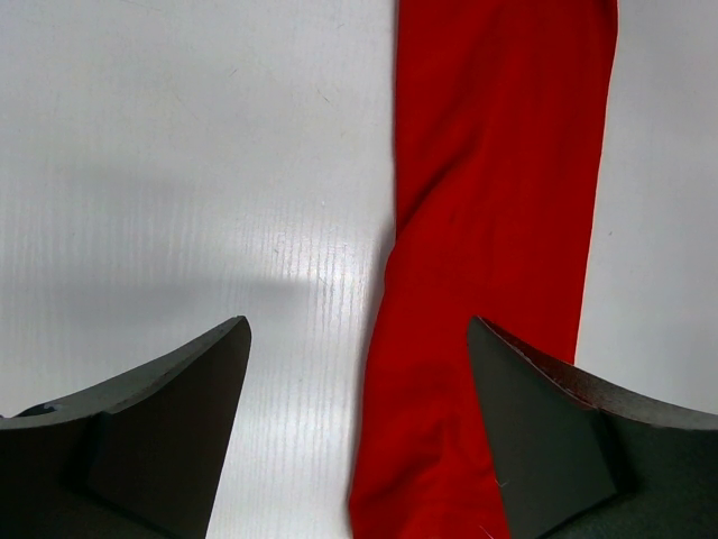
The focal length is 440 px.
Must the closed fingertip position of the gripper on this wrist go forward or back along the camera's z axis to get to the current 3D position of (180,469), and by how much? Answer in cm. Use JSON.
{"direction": "back", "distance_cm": 5.5}

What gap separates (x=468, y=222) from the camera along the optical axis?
26.6 cm

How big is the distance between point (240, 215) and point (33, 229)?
3.54 inches

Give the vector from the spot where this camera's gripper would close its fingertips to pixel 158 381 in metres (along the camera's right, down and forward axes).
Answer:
(-0.040, 0.004, -0.059)

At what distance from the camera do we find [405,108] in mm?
247

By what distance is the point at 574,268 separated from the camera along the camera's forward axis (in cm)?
30.5

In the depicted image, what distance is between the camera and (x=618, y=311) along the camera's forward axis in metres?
0.328

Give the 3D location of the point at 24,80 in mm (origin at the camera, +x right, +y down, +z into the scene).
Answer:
(-146, -85, 188)

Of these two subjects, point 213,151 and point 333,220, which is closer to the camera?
point 213,151

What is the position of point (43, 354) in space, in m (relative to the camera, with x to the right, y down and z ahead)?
(-0.144, 0.035, 0.196)

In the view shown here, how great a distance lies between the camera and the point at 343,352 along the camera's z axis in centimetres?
24.6

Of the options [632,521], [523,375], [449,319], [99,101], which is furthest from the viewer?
[449,319]

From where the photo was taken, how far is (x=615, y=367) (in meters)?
0.328

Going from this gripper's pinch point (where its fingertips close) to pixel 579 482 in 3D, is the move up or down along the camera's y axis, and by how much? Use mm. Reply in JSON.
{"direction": "down", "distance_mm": 18}

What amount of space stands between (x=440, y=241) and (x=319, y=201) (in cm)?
7.5

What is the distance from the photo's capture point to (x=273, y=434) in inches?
9.27

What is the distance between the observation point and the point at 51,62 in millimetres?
191

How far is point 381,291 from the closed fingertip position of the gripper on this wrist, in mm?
104

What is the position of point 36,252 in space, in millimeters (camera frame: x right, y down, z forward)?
(-144, -11, 193)

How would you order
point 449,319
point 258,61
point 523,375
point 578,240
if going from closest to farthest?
point 523,375, point 258,61, point 449,319, point 578,240

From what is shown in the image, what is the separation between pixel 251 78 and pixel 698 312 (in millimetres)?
388

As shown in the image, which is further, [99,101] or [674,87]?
[674,87]

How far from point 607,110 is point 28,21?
13.45 inches

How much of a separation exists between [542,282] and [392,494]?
0.165 m

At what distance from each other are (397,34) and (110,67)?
149mm

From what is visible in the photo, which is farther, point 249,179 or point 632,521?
point 249,179

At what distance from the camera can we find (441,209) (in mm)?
257
